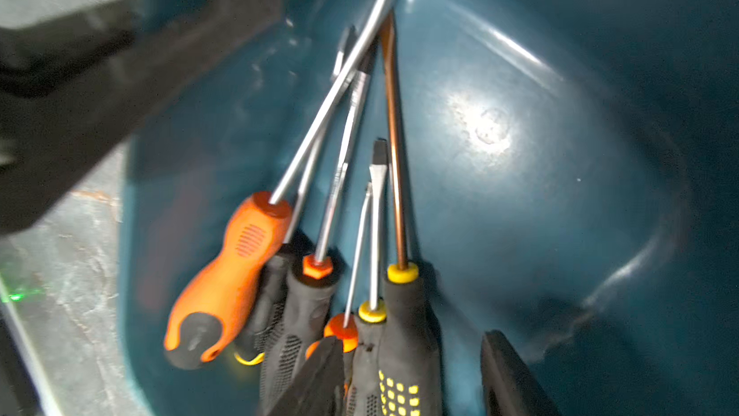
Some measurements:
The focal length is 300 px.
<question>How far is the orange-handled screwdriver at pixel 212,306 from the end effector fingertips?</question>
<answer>Approx. 9.7 centimeters</answer>
